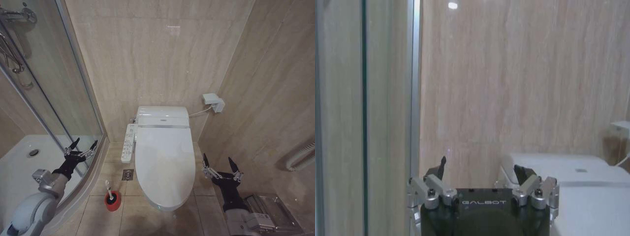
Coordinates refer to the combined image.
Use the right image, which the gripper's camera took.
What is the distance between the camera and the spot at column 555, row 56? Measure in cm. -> About 75.2 cm
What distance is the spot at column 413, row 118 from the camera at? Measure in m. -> About 0.637 m
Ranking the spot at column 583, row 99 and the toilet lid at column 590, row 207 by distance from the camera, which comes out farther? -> The spot at column 583, row 99
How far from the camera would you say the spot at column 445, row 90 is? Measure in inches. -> About 26.3 in
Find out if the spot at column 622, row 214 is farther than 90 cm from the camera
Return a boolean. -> False
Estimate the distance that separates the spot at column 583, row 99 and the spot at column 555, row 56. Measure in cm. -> About 22.6 cm
